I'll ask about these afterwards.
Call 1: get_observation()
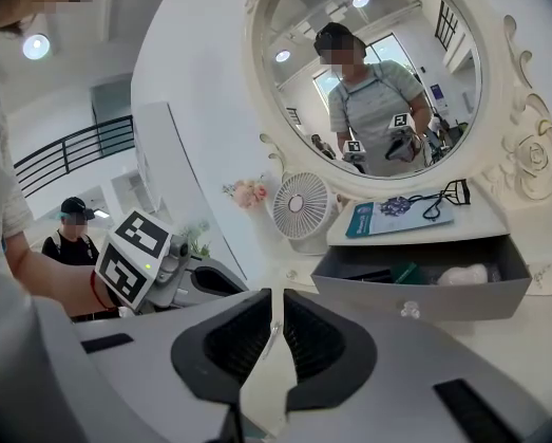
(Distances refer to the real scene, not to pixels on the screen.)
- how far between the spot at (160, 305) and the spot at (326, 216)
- 10.9in
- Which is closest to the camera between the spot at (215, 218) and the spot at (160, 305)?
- the spot at (160, 305)
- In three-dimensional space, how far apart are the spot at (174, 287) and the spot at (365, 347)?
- 7.5in
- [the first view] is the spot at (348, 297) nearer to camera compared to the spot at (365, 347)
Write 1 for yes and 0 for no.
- 0
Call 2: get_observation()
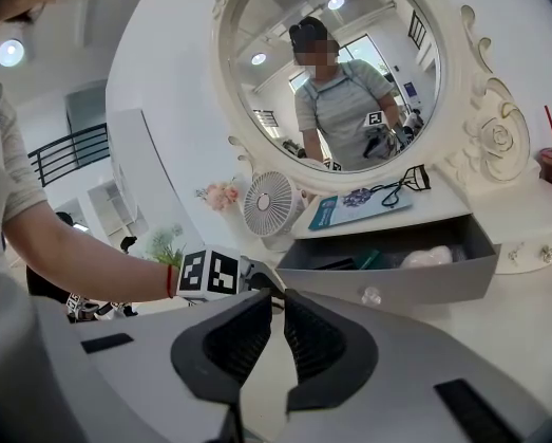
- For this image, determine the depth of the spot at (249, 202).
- 15.1in
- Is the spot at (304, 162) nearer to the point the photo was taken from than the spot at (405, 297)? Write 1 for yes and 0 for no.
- 0
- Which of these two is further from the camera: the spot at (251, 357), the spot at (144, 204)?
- the spot at (144, 204)
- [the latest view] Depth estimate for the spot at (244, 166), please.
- 18.7in
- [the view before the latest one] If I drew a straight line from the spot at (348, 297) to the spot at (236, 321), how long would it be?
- 6.4in
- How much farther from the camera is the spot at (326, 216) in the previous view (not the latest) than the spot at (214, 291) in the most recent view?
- 4.0in
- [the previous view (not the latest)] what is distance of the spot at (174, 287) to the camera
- 6.3in
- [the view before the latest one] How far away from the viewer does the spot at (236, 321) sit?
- 2.7in
